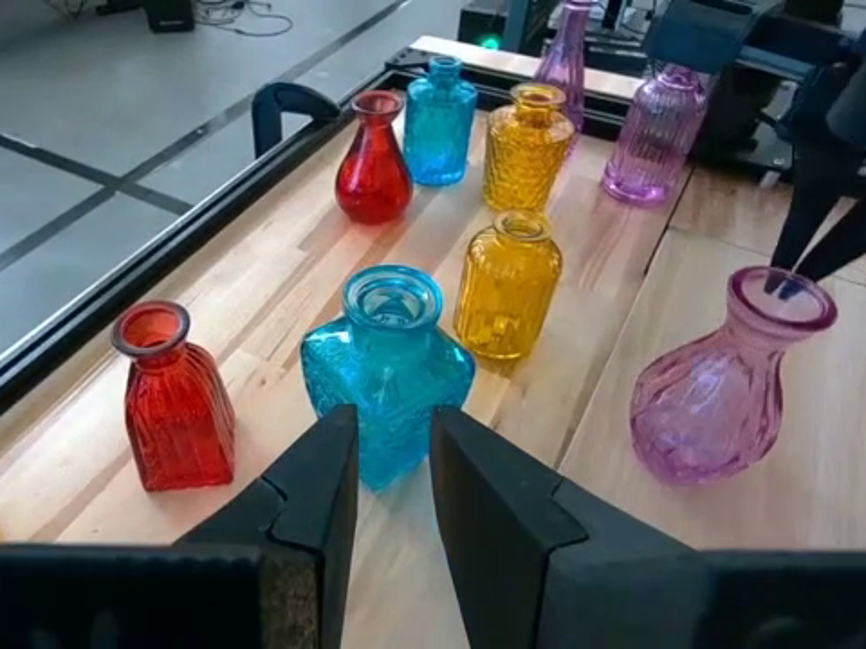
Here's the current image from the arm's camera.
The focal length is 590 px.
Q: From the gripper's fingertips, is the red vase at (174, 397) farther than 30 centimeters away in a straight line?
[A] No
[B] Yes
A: [A]
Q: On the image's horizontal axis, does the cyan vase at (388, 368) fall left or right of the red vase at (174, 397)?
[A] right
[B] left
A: [A]
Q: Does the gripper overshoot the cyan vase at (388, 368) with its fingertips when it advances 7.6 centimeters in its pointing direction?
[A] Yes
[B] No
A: [B]
